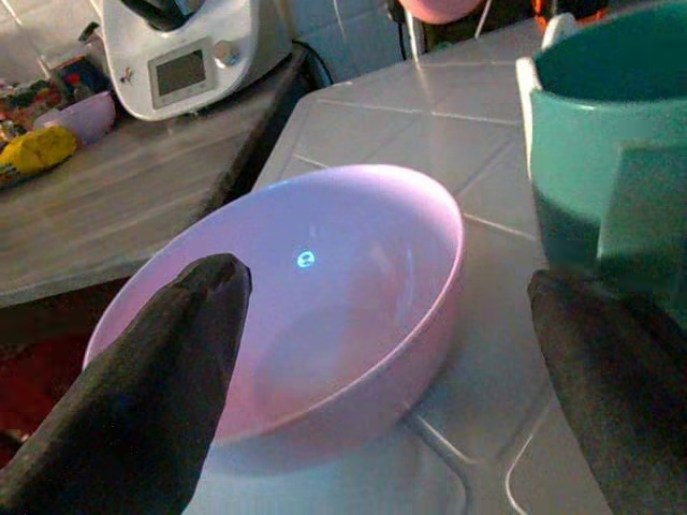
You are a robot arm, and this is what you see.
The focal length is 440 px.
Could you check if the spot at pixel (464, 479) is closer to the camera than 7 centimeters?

no

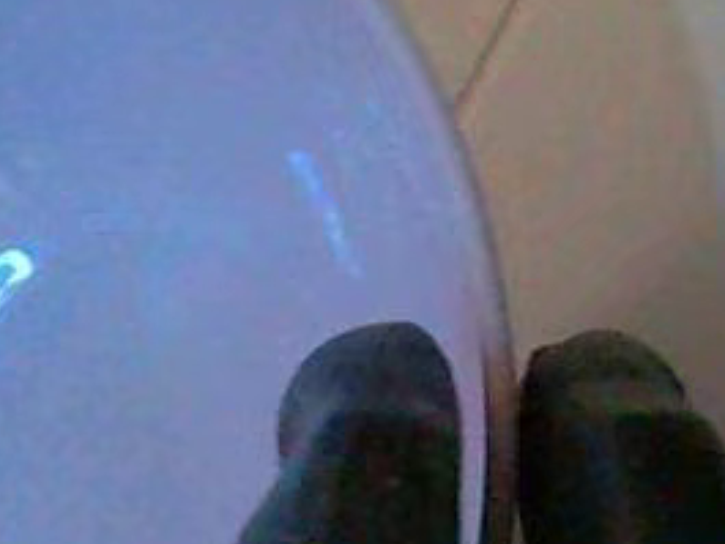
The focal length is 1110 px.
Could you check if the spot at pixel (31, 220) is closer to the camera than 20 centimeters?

yes

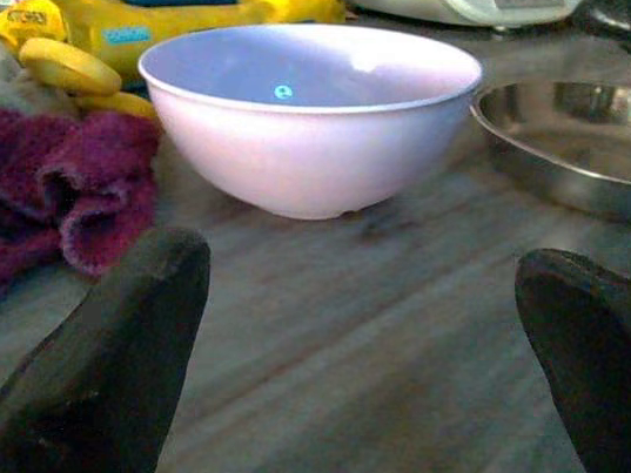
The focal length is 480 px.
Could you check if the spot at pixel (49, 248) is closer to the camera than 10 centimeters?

no

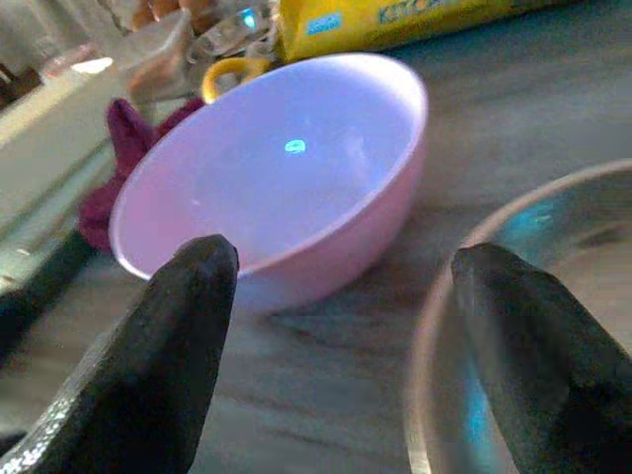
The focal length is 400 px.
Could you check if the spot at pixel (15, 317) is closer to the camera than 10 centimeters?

no

